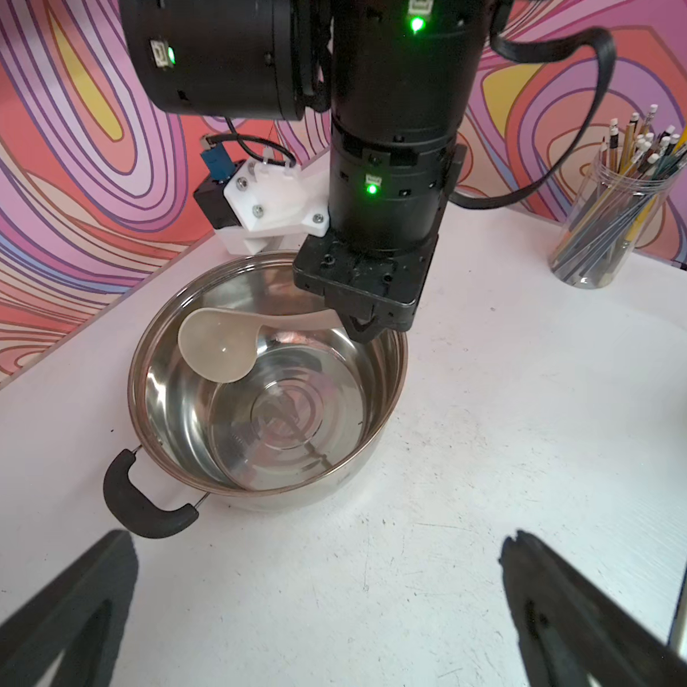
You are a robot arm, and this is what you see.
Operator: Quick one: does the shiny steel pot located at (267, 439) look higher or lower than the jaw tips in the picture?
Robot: higher
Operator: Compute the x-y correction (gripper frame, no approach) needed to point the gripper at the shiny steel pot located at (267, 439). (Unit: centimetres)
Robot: 6.0 cm to the left, 20.4 cm down
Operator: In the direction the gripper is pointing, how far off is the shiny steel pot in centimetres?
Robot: ~27.6 cm
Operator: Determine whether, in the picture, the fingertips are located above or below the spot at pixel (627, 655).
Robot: above
